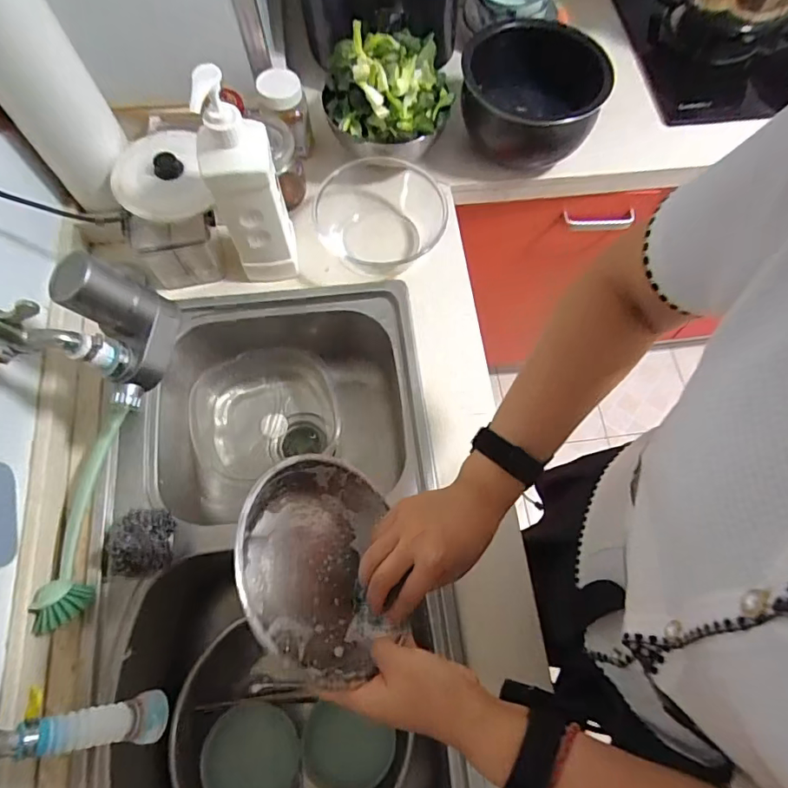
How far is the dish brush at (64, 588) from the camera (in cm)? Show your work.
Edge pixels: (136, 386), (46, 635)
Actual size across the line of sight ≈ 31.6 cm
Size in pixels = √((136 - 46)² + (635 - 386)²) = 265 px
Focal length ≈ 500 px
Distance = focal length × actual size / size in pixels = 500 × 31.6 / 265 = 59.6 cm
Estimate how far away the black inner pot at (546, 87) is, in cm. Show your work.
Edge pixels: (533, 19), (533, 173)
Actual size across the line of sight ≈ 25.0 cm
Size in pixels = 173 - 19 = 154 px
Distance = focal length × actual size / size in pixels = 500 × 25.0 / 154 = 81.2 cm
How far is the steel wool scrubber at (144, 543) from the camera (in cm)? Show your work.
Edge pixels: (104, 543), (174, 543)
Actual size across the line of sight ≈ 8.3 cm
Size in pixels = 174 - 104 = 70 px
Distance = focal length × actual size / size in pixels = 500 × 8.3 / 70 = 59.3 cm
